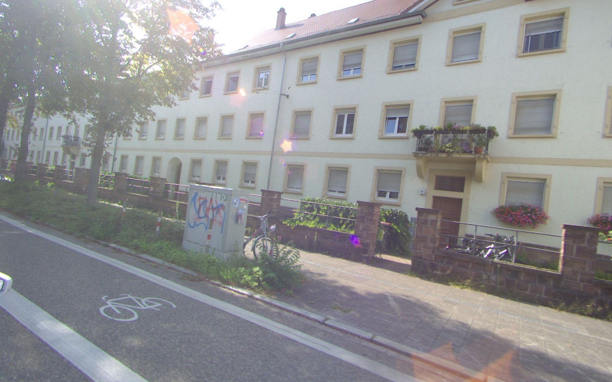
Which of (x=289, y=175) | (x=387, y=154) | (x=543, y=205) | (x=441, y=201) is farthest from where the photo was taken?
(x=289, y=175)

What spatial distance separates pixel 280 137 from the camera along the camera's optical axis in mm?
18542

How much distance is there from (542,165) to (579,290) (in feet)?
22.7

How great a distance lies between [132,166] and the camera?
2797 centimetres

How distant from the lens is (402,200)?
46.5 ft

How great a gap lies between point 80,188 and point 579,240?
24.1m

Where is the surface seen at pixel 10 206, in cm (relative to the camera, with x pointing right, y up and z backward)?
(-978, -23, -1036)

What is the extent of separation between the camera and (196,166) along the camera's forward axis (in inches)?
908

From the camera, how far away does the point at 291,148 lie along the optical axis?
1799cm

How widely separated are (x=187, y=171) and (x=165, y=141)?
4.04m

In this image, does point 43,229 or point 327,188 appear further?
point 327,188

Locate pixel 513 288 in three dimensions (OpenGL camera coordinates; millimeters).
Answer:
(4347, -1807, -6618)

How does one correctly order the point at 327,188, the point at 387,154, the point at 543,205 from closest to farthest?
the point at 543,205 < the point at 387,154 < the point at 327,188

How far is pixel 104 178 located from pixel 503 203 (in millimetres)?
20838

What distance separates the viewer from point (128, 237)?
7.09 meters

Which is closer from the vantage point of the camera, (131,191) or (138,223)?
(138,223)

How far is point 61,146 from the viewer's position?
37.9 meters

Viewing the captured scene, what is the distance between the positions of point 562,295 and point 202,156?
21.1m

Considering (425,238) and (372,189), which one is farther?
(372,189)

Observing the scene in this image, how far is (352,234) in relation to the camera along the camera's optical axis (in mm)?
8920

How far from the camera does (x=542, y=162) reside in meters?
11.4

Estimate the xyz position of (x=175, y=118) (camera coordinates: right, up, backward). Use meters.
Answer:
(-10.43, 6.16, -24.82)

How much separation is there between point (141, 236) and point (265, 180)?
11881 millimetres
